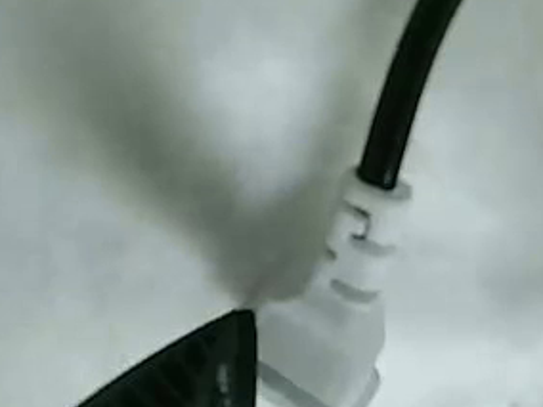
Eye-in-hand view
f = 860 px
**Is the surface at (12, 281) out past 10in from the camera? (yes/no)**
no

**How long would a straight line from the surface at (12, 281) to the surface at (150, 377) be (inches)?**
1.4

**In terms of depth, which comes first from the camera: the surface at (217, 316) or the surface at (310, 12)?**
surface at (310, 12)

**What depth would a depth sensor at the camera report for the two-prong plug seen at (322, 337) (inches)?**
4.7

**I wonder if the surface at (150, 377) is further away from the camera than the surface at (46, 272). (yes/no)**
no

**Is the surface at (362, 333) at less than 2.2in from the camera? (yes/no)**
no

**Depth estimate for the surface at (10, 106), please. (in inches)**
4.7

